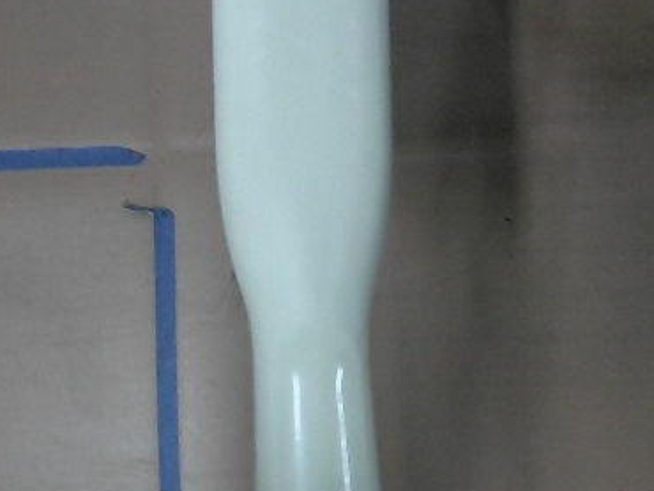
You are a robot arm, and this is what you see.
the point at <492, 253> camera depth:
38.5 centimetres.
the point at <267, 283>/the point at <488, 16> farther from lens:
The point at <488, 16>.
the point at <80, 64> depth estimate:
39.1 centimetres.
